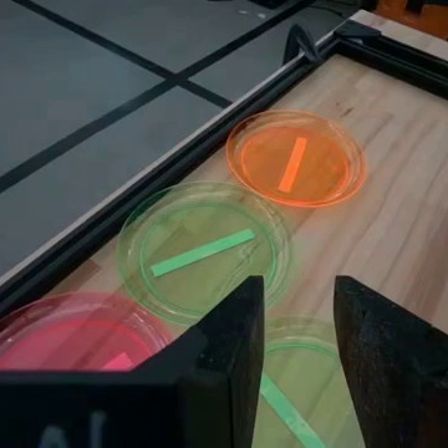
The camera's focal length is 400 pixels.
How far am I from the orange plate at (295, 157), measured at the fingertips (centimetres)? around 36.8 centimetres
